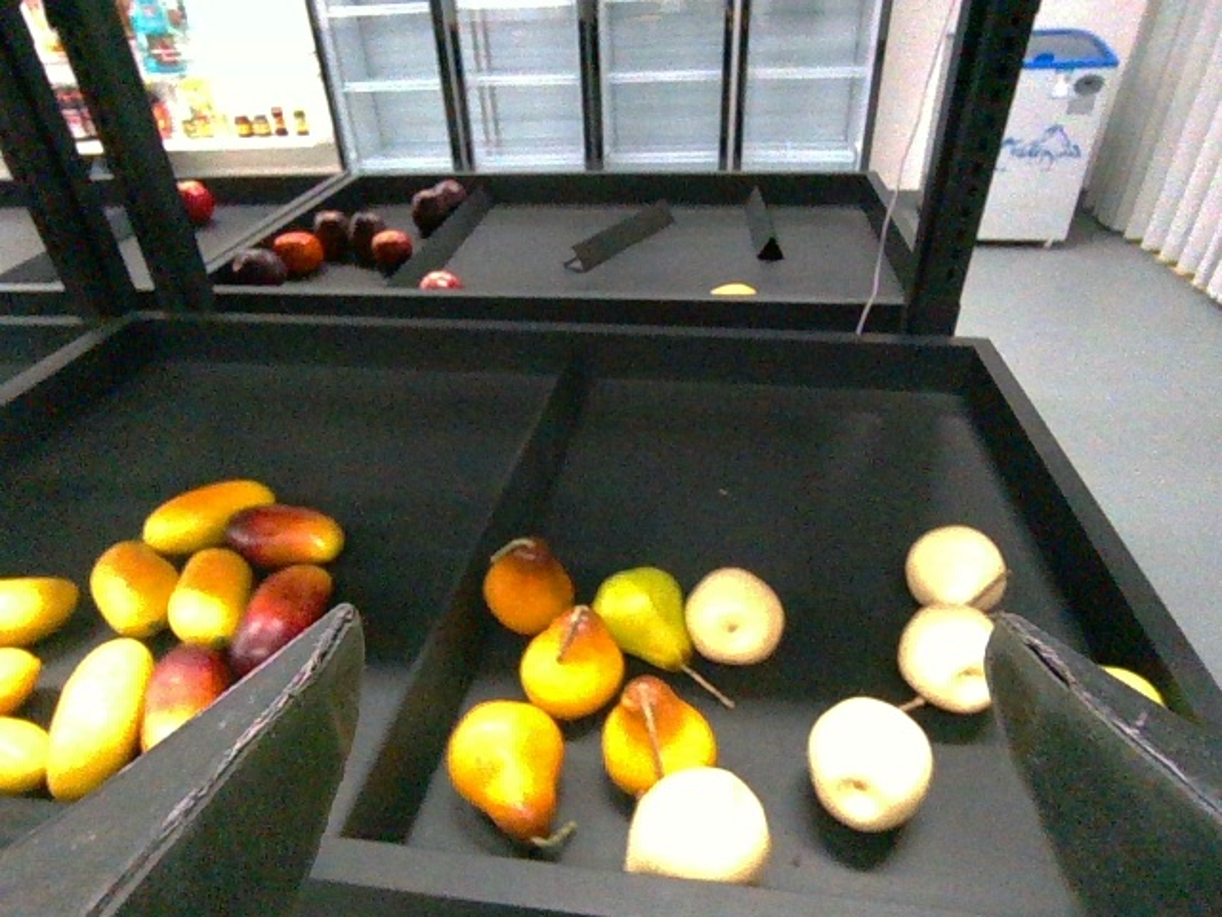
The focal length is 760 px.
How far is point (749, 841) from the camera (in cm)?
43.0
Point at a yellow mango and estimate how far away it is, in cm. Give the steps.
Pixel: (96, 721)
Edges: (54, 710), (138, 727)
Size in the image = √((138 − 54)² + (727 − 710)²) = 86 px
True size ≈ 6.0 cm
Distance = focal length × true size / size in the image = 760 × 6.0 / 86 = 53.0 cm
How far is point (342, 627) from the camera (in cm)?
9.3
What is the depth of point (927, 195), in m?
0.930
